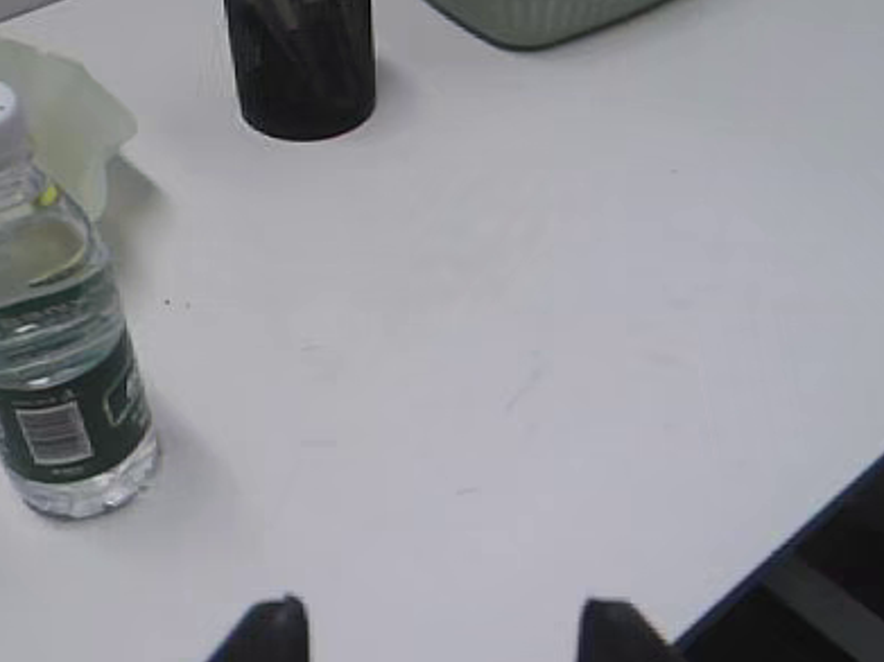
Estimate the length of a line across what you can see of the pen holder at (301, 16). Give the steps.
True size ≈ 7.5 cm
Edge pixels: (229, 33), (370, 9)
Size in the image = sqrt((370 - 229)^2 + (33 - 9)^2) = 143 px
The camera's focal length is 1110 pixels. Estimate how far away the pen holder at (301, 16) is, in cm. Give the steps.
Depth = focal length * true size / size in the image = 1110 * 7.5 / 143 = 58.2 cm
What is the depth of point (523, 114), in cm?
62.8
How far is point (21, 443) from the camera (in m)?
0.402
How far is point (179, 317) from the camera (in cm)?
51.4
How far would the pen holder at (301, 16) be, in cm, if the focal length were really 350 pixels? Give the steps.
Depth = focal length * true size / size in the image = 350 * 7.5 / 143 = 18.4 cm
